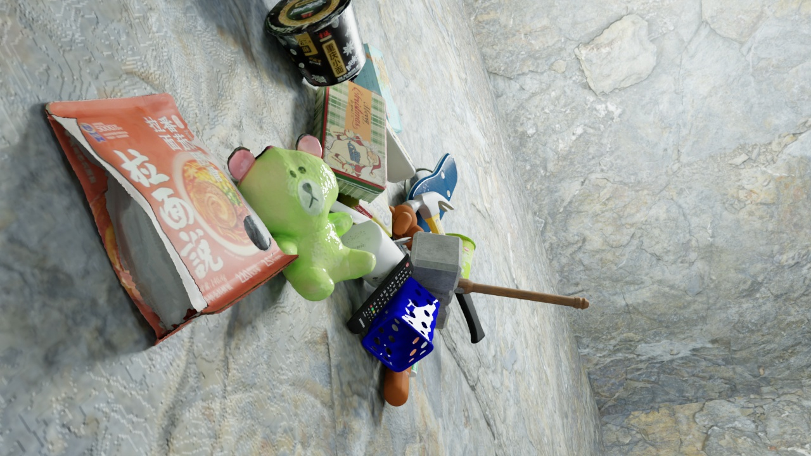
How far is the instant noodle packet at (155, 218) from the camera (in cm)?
55.2
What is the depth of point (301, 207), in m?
0.654
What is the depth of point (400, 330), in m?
0.864
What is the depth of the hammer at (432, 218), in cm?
116.7
